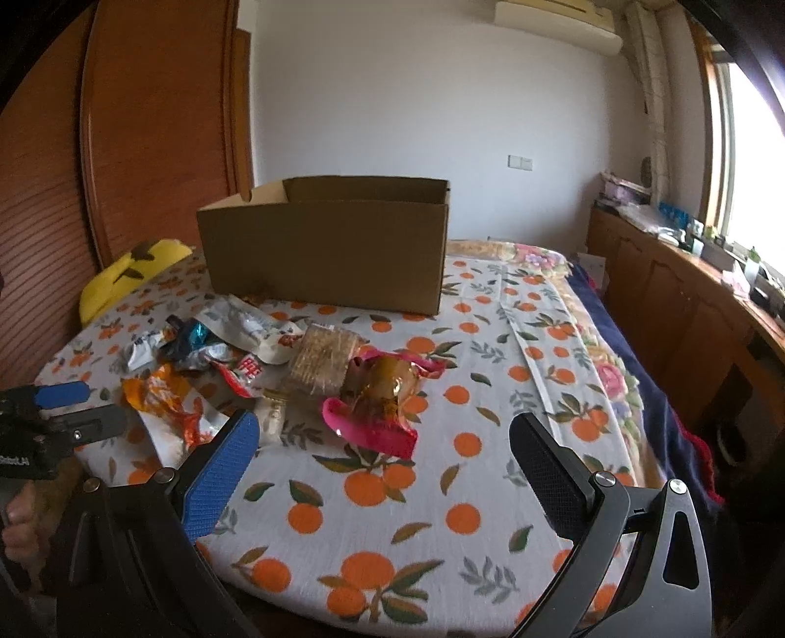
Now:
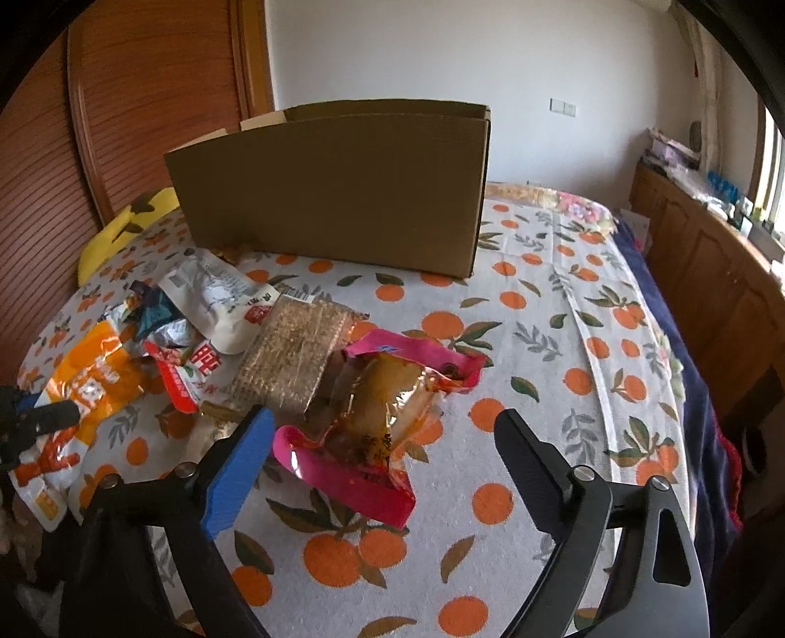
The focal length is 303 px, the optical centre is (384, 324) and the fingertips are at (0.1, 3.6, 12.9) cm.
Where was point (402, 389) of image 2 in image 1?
[402, 372]
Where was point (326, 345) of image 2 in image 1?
[347, 354]
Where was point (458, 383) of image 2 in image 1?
[434, 376]
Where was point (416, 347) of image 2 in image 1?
[404, 356]
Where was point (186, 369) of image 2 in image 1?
[235, 374]
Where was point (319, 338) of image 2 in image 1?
[341, 350]
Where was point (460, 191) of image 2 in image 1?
[428, 256]
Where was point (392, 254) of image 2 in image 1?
[379, 300]
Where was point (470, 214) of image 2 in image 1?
[435, 272]
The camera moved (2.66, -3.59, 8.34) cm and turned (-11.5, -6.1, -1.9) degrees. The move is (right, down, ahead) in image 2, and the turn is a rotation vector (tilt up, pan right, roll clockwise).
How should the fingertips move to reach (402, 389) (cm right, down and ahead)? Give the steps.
Match in image 1: (402, 372)
Lens distortion: small
Corrected for the turn = (402, 372) rotated by (11.5, 6.1, 1.9) degrees = (434, 312)
Shift in y = 312 - 389 = -77 px
Pixels from centre = 312 - 324 = -12 px
Depth = (focal length * move down - pixels from centre * move ahead) / shift = (303 * (-3.59) - (-12) * 8.34) / (-77) = (-1087.77 - (-100.08)) / (-77) = -987.69 / (-77) = 12.8 cm
Right of the camera = (x - centre x) * depth / focal length = (402 - 384) * 12.8 / 303 = 0.8 cm
Down from the camera = (y - centre y) * depth / focal length = (389 - 324) * 12.8 / 303 = 2.7 cm
Offset = (right, down, depth) - fingertips = (0.8, 2.7, 12.8) - (0.1, 3.6, 12.9) = (0.7, -0.9, -0.1) cm
Between the fingers? yes
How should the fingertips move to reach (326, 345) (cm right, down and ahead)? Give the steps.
Match in image 1: (347, 354)
Lens distortion: small
Corrected for the turn = (347, 354) rotated by (11.5, 6.1, 1.9) degrees = (380, 292)
Shift in x = 380 - 326 = 54 px
Pixels from centre = 380 - 384 = -4 px
Depth = (focal length * move right - pixels from centre * move ahead) / shift = (303 * 2.66 - (-4) * 8.34) / 54 = (805.98 - (-33.36)) / 54 = 839.34 / 54 = 15.5 cm
Right of the camera = (x - centre x) * depth / focal length = (326 - 384) * 15.5 / 303 = -3.0 cm
Down from the camera = (y - centre y) * depth / focal length = (345 - 324) * 15.5 / 303 = 1.1 cm
Offset = (right, down, depth) - fingertips = (-3.0, 1.1, 15.5) - (0.1, 3.6, 12.9) = (-3.1, -2.5, 2.6) cm
Between the fingers? no
